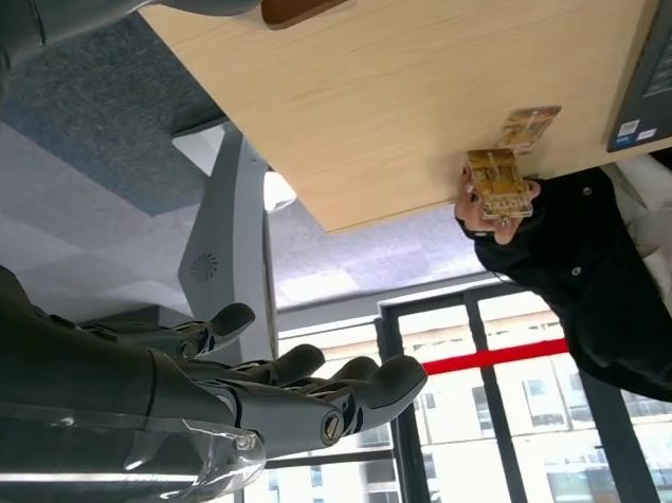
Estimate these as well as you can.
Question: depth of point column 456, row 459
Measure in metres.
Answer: 3.14 m

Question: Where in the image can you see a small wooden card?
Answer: column 497, row 183

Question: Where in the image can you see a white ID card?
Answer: I'd need a view that shows the white ID card, and this one doesn't.

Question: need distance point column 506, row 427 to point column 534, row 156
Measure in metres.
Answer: 3.00 m

